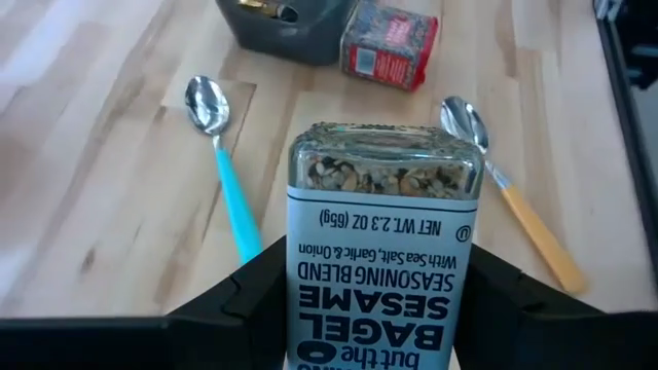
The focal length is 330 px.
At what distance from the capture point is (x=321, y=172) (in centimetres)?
6.8

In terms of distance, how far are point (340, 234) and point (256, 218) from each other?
0.217 meters

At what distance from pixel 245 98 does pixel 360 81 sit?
0.118m

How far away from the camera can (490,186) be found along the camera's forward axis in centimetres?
29.4

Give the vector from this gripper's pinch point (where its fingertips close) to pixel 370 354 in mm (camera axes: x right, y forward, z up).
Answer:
(-1, -31, -20)

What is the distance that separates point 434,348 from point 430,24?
0.314 m

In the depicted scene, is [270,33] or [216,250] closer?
[216,250]

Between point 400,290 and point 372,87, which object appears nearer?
point 400,290

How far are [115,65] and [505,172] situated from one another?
0.403 m

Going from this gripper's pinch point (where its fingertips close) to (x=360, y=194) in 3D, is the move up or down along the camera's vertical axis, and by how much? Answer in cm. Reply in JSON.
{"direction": "up", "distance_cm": 1.8}

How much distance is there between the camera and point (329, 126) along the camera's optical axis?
83 mm

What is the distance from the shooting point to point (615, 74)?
0.352 metres

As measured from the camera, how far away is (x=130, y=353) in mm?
36

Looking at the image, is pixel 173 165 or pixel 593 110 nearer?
pixel 173 165

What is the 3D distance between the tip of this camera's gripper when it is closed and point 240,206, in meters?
0.181

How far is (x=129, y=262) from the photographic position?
10.26 inches

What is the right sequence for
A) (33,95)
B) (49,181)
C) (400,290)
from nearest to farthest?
1. (400,290)
2. (49,181)
3. (33,95)

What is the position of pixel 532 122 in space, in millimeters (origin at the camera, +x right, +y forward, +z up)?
(196, 324, 64)

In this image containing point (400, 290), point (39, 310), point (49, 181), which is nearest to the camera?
point (400, 290)

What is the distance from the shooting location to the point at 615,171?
11.93 inches

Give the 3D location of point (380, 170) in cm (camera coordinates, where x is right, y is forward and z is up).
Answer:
(1.0, 6.7, 0.4)

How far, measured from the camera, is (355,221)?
0.070 m

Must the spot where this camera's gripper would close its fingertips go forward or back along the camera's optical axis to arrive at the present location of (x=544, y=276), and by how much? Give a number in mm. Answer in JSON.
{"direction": "forward", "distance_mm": 152}

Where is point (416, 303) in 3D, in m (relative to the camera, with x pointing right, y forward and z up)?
(0.019, 0.074, -0.026)

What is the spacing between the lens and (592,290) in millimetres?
257

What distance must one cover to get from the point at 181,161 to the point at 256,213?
8.7 cm

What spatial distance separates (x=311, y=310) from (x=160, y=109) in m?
0.313
